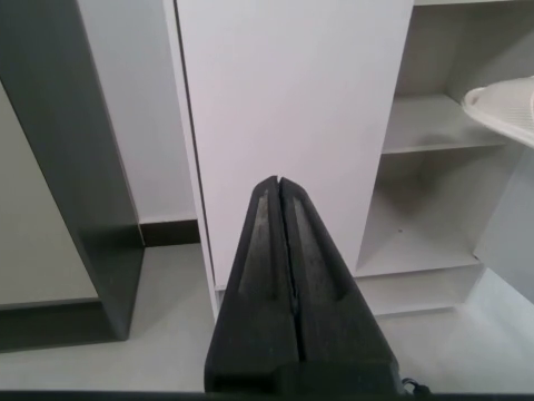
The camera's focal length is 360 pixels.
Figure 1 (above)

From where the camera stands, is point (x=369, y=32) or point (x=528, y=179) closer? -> Pretty sure it's point (x=369, y=32).
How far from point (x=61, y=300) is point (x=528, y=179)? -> roughly 35.7 inches
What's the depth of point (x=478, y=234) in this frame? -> Approximately 30.9 inches.
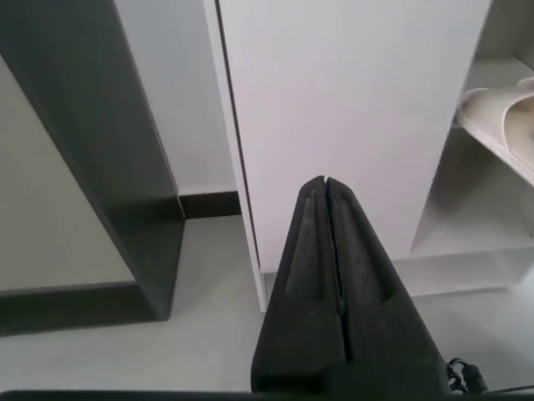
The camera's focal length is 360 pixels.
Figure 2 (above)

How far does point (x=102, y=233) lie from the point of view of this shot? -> About 24.8 inches from the camera.
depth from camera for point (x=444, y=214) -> 29.6 inches from the camera.
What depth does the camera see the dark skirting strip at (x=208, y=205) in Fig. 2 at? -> I'd say 40.4 inches.
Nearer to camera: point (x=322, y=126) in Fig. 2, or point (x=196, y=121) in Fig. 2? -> I'd say point (x=322, y=126) in Fig. 2.
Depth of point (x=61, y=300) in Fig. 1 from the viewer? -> 28.1 inches, roughly.
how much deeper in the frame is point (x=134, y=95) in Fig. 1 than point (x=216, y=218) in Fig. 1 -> Roughly 7.1 inches.
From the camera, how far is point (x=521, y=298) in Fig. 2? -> Its depth is about 31.1 inches.
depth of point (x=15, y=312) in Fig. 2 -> 33.0 inches or so.
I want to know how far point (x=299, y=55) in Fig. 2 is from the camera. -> I'd say 16.7 inches.
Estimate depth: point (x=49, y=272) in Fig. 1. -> Somewhere near 26.4 inches.
